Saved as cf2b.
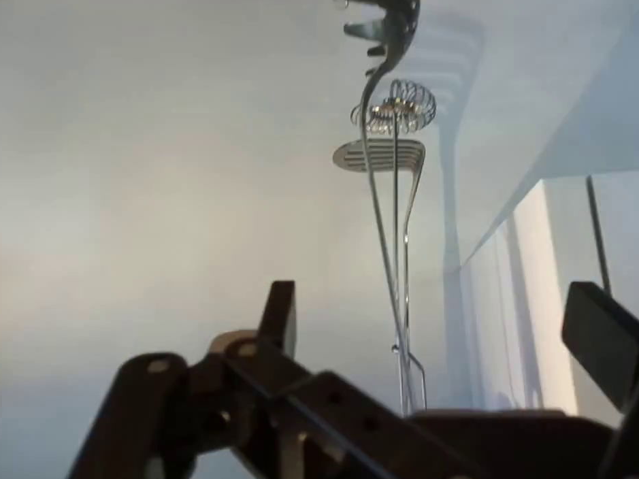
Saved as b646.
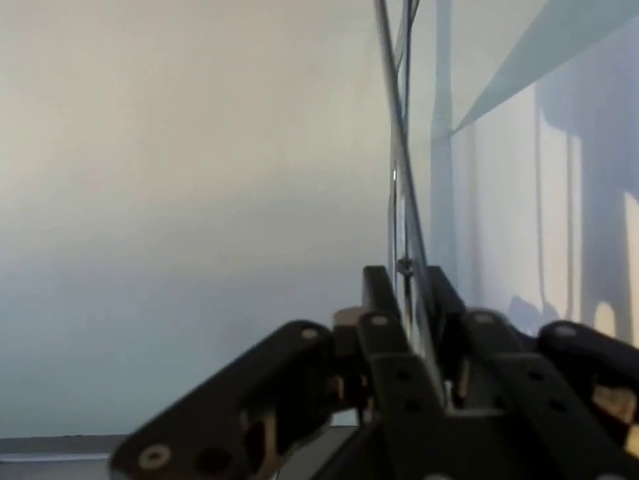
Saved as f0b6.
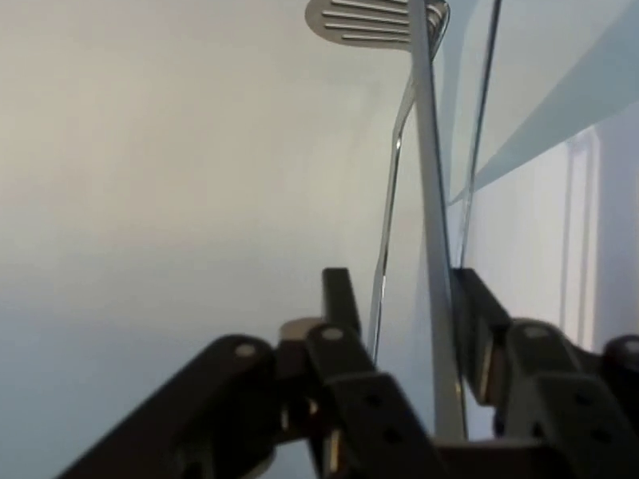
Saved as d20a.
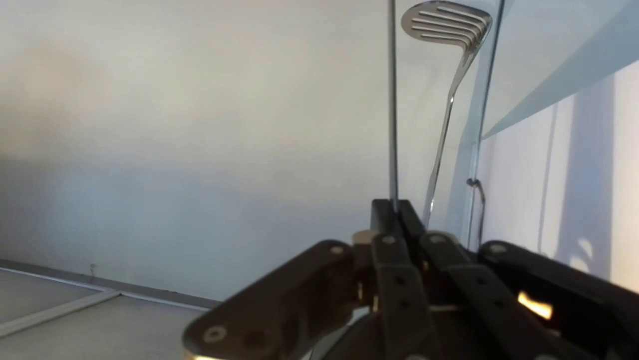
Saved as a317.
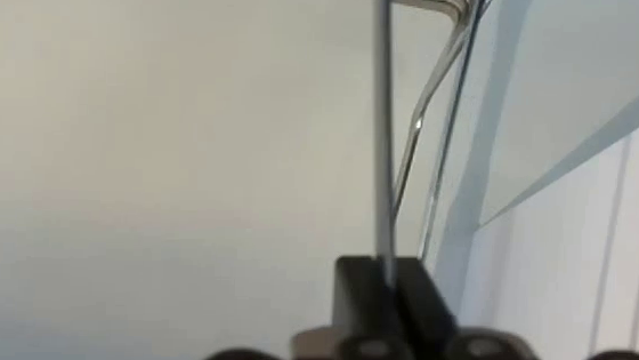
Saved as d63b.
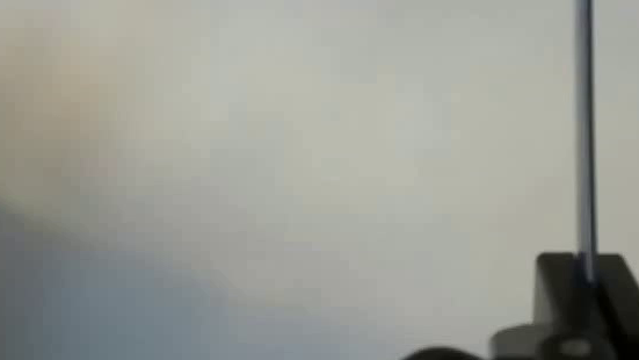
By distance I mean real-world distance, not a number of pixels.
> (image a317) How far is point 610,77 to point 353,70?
15.0 cm
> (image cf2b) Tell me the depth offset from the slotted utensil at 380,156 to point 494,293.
-9.8 cm
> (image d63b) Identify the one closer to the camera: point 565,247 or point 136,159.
point 565,247
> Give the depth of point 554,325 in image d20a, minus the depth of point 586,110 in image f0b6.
-36.7 cm
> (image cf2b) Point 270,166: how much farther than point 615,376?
45.7 cm
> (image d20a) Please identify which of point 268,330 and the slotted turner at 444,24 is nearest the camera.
point 268,330
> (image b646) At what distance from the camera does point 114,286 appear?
46.0 cm
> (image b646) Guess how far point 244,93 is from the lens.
43.1 cm
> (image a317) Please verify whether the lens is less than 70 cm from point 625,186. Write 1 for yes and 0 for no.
1
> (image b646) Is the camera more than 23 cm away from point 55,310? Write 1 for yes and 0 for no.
1
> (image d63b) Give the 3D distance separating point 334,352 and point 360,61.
17.7 cm
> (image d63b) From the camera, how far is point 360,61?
51.6 cm
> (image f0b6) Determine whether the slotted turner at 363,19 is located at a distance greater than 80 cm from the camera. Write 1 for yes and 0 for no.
0
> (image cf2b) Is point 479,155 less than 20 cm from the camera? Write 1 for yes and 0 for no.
0
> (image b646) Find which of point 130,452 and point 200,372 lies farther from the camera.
point 200,372
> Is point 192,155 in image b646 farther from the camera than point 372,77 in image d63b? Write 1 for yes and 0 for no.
0
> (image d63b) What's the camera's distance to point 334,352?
51.7 cm
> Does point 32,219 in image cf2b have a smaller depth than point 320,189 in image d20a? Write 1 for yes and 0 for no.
0
